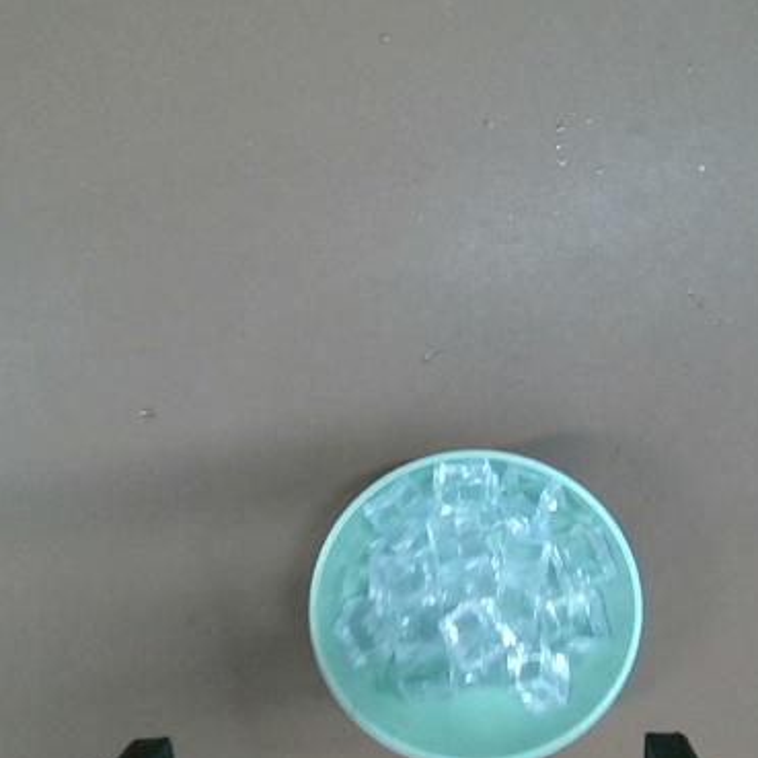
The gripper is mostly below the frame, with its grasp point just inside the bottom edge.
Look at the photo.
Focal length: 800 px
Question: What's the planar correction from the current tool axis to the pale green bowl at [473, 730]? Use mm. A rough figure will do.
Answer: The gripper should go 17 mm right and 76 mm down.

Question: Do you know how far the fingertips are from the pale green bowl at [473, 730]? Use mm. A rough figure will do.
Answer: 186 mm from the fingertips.

